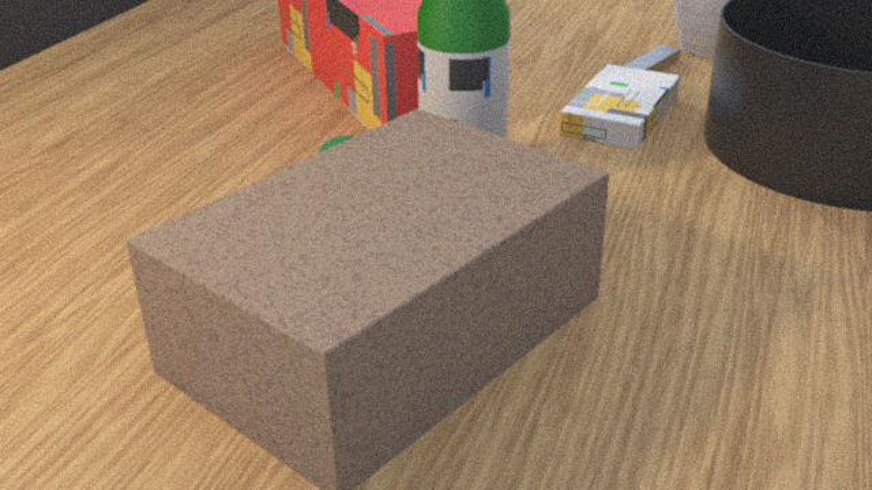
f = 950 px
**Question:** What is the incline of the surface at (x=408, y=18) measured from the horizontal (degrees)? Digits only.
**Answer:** 0

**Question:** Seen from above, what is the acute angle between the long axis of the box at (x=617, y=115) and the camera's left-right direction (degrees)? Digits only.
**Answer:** 63

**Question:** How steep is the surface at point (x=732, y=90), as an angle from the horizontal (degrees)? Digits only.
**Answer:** 90

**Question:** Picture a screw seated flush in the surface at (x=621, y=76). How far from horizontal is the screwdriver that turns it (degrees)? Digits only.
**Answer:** 90

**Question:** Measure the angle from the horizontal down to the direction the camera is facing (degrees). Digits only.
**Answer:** 31

